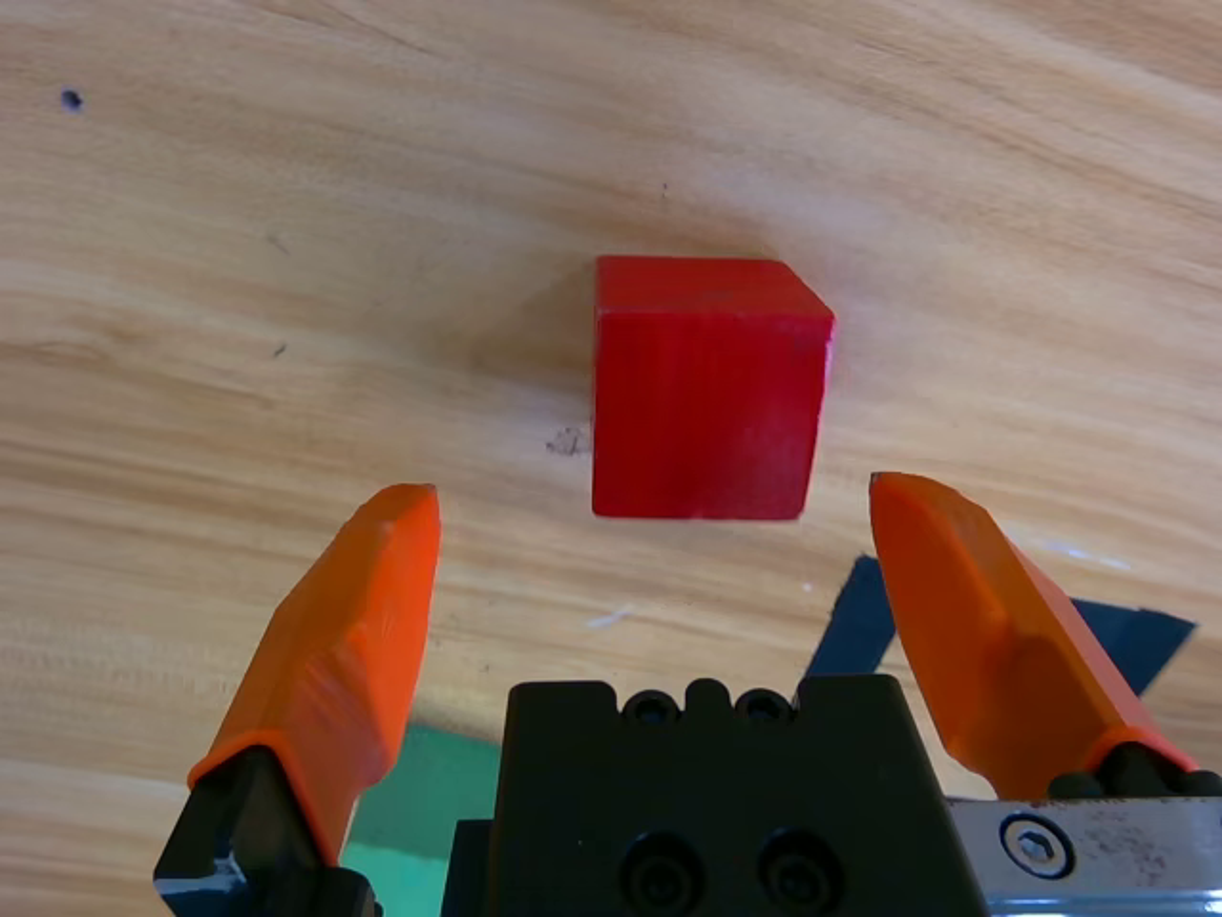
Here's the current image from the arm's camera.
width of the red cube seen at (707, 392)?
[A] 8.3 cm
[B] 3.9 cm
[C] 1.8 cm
[B]
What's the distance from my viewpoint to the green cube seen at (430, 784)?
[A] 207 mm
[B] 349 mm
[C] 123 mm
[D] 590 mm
[A]
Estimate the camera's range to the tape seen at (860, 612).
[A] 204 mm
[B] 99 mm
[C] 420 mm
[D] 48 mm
[A]
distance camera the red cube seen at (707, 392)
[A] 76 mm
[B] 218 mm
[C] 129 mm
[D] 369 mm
[C]
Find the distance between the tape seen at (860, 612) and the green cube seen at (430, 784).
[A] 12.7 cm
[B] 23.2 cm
[A]
